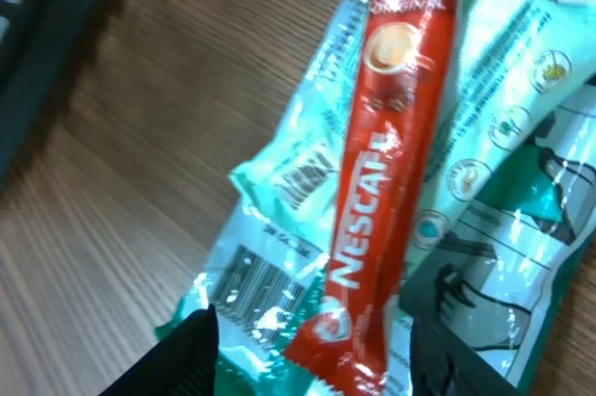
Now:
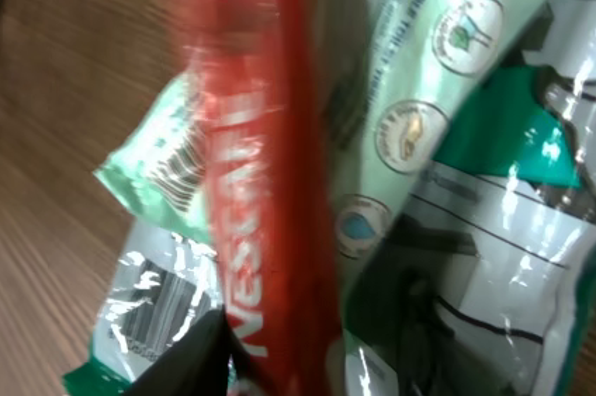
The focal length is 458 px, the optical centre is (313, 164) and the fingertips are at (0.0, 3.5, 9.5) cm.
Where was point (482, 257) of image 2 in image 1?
[499, 259]
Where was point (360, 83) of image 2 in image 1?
[440, 144]
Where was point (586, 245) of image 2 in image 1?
[562, 257]
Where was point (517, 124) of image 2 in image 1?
[528, 180]
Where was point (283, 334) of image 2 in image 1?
[373, 277]
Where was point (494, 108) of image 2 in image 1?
[514, 169]
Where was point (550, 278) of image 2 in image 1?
[539, 275]
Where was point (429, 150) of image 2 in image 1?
[478, 189]
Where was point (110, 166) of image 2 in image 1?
[238, 172]
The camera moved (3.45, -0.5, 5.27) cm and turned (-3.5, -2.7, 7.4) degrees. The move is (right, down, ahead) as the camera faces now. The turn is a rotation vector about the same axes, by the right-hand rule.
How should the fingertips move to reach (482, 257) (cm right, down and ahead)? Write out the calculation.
Match in image 1: (499, 259)
Lens distortion: small
With the camera's turn undone = (499, 259) rotated by (3.5, 2.7, -7.4) degrees = (532, 206)
Parallax in y = 206 - 257 = -51 px
Pixels from centre = 206 - 164 = 42 px
Depth = (focal length * move down - pixels from centre * move ahead) / parallax = (458 * (-0.5) - 42 * 5.27) / (-51) = (-229 - 221.34) / (-51) = -450.34 / (-51) = 8.8 cm
Right of the camera = (x - centre x) * depth / focal length = (482 - 313) * 8.8 / 458 = 3.2 cm
Down from the camera = (y - centre y) * depth / focal length = (257 - 164) * 8.8 / 458 = 1.8 cm
Offset = (right, down, depth) - fingertips = (3.2, 1.8, 8.8) - (0.0, 3.5, 9.5) = (3.2, -1.7, -0.7) cm
Would closing now pinch that exact spot? no
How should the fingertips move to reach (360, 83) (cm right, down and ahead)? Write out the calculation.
Match in image 1: (440, 144)
Lens distortion: small
With the camera's turn undone = (440, 144) rotated by (3.5, 2.7, -7.4) degrees = (459, 97)
Parallax in x = 459 - 360 = 99 px
Pixels from centre = 459 - 313 = 146 px
Depth = (focal length * move right - pixels from centre * move ahead) / parallax = (458 * 3.45 - 146 * 5.27) / 99 = (1580.1 - 769.42) / 99 = 810.68 / 99 = 8.2 cm
Right of the camera = (x - centre x) * depth / focal length = (360 - 313) * 8.2 / 458 = 0.8 cm
Down from the camera = (y - centre y) * depth / focal length = (83 - 164) * 8.2 / 458 = -1.5 cm
Offset = (right, down, depth) - fingertips = (0.8, -1.5, 8.2) - (0.0, 3.5, 9.5) = (0.8, -5.0, -1.3) cm
Would closing now pinch that exact spot? no
